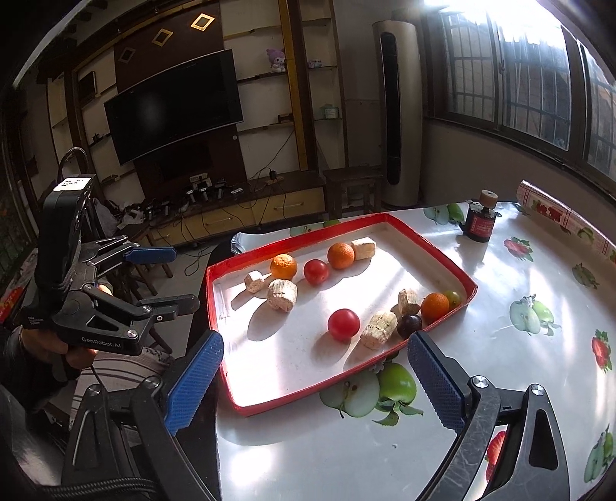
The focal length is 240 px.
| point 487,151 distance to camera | 115 cm |
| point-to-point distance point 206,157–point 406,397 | 219 cm |
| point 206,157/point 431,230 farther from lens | point 206,157 |
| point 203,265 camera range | 168 cm |
